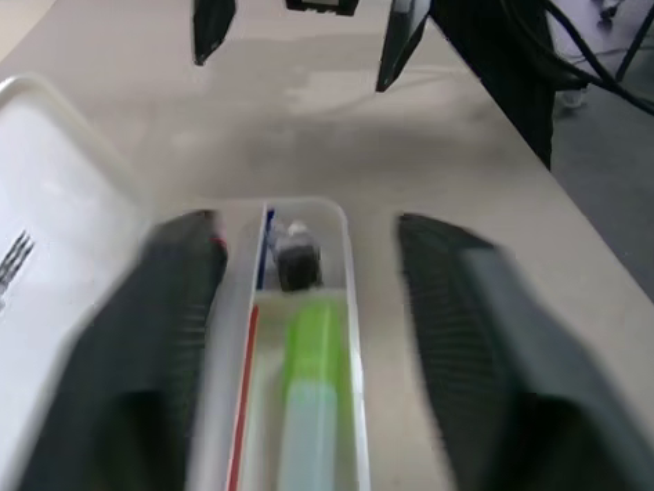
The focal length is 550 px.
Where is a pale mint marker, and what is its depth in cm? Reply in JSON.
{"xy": [306, 473], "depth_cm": 16.3}
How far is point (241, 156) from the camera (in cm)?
34.6
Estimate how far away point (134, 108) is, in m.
0.416
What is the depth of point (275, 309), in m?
0.227
